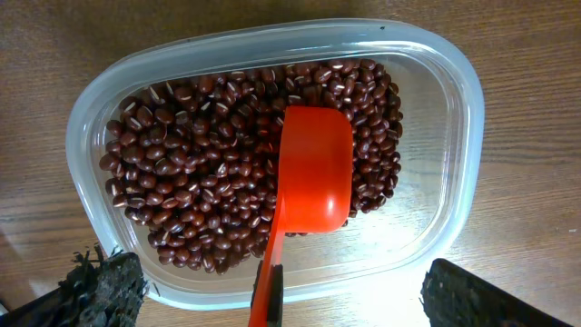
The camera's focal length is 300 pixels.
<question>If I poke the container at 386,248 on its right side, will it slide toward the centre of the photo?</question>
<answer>Yes.</answer>
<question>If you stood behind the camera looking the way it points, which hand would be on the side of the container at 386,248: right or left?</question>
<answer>Right.</answer>
